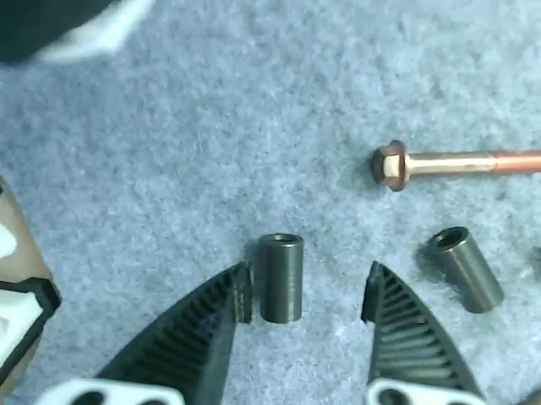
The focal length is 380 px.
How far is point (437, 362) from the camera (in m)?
0.083
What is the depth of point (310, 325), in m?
0.169
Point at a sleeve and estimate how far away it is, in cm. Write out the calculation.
Pixel: (282, 278)
Endpoints: (275, 234), (275, 322)
Size in the image = 322 - 234 = 88 px
Actual size ≈ 3.6 cm
Distance = focal length * actual size / size in the image = 380 * 3.6 / 88 = 15.5 cm
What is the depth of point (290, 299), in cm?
15.3
